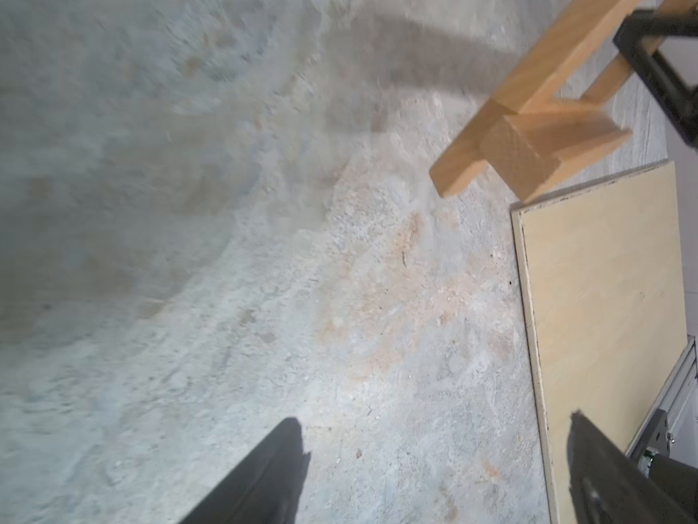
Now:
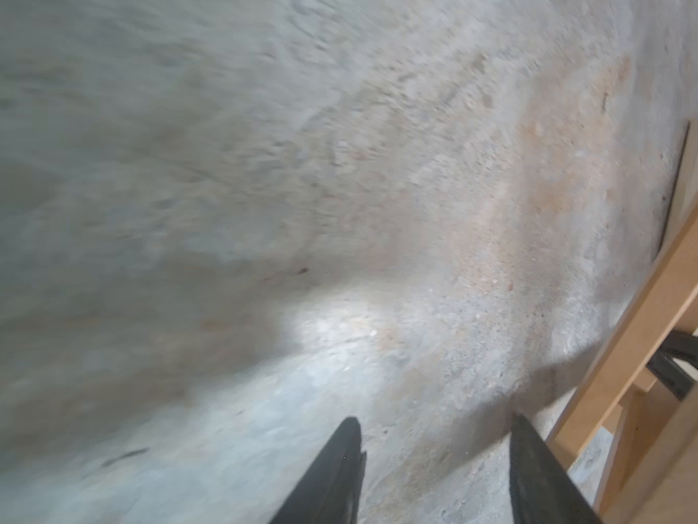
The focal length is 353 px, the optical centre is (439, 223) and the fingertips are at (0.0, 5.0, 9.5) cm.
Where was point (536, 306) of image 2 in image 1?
[397, 450]
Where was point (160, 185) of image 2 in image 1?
out of view
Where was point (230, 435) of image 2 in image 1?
out of view
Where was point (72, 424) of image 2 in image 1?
out of view
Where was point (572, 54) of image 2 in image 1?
[351, 249]
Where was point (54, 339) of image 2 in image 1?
out of view
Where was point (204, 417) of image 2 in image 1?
out of view
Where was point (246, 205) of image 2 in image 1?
out of view
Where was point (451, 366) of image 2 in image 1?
out of view
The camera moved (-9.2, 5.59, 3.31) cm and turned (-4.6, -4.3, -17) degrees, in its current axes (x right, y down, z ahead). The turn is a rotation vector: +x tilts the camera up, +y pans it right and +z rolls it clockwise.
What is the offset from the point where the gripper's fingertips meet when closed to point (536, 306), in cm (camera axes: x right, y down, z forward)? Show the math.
Same point in image 1: (397, 450)
Lens distortion: small
Without the rotation = (397, 450) rotated by (4.6, 4.3, 17) degrees = (368, 393)
Shift in x = 368 - 536 = -168 px
Pixels from centre = 368 - 439 = -71 px
Depth = (focal length * move right - pixels from centre * move ahead) / shift = (353 * (-9.2) - (-71) * 3.31) / (-168) = (-3247.6 - (-235.01)) / (-168) = -3012.59 / (-168) = 17.9 cm
Right of the camera ≈ 5.0 cm
Down from the camera ≈ 4.0 cm
Offset = (right, down, depth) - fingertips = (5.0, 4.0, 17.9) - (0.0, 5.0, 9.5) = (5.0, -1.0, 8.4) cm
Would the fingertips close on that exact spot? no
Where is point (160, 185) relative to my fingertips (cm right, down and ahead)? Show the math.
Same point in image 1: out of view, so can't triangulate
Estimated depth ≈ 8.2 cm
Right of the camera = (x - centre x) * depth / focal length = (160 - 439) * 8.2 / 353 = -6.5 cm
Down from the camera = (y - centre y) * depth / focal length = (185 - 223) * 8.2 / 353 = -0.9 cm
Offset = (right, down, depth) - fingertips = (-6.5, -0.9, 8.2) - (0.0, 5.0, 9.5) = (-6.5, -5.9, -1.3) cm
Would the fingertips close on that exact spot? no
